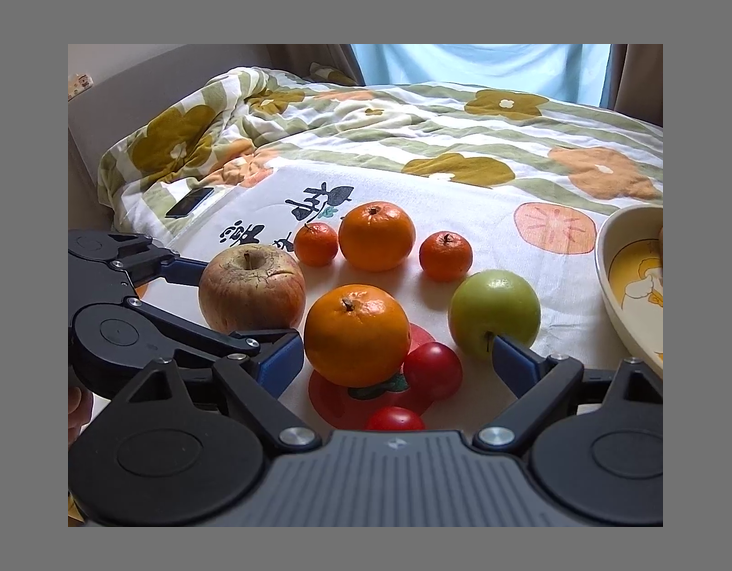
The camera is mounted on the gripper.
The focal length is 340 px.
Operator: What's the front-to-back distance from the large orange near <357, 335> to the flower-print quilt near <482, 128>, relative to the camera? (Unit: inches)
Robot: 26.6 inches
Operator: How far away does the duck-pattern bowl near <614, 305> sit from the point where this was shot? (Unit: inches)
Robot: 6.4 inches
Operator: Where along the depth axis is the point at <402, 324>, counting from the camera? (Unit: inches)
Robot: 7.3 inches
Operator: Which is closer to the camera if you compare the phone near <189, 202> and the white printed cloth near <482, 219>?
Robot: the white printed cloth
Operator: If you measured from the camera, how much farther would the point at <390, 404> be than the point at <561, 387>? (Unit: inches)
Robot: 4.6 inches
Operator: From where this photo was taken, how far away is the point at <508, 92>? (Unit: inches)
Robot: 38.9 inches
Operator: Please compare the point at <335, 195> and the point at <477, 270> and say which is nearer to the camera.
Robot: the point at <477, 270>
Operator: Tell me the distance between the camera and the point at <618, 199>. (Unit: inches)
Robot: 22.1 inches
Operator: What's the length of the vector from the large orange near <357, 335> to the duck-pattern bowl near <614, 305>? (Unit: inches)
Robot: 6.0 inches
